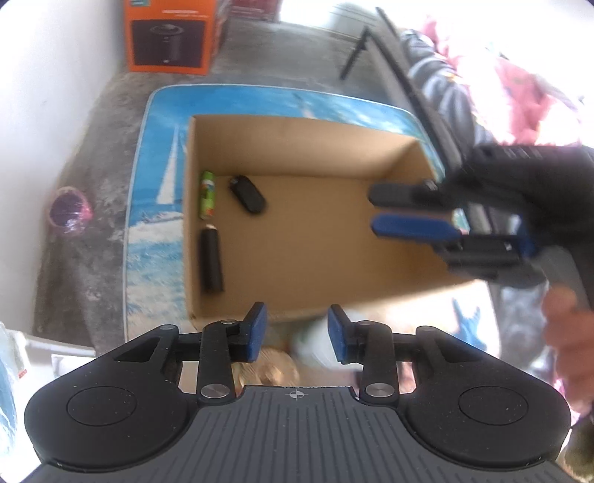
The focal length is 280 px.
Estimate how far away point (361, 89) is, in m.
1.34
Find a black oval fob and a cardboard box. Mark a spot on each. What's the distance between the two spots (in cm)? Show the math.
Black oval fob: at (247, 193), depth ≈ 34.6 cm
Cardboard box: at (334, 148), depth ≈ 35.2 cm
Difference across the image ≈ 12.8 cm
Depth difference = 35.2 − 34.6 = 0.6 cm
Distance = √(difference across the image² + depth difference²) = √(12.8² + 0.6²) = 12.8 cm
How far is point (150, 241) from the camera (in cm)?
30.5
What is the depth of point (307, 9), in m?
1.37
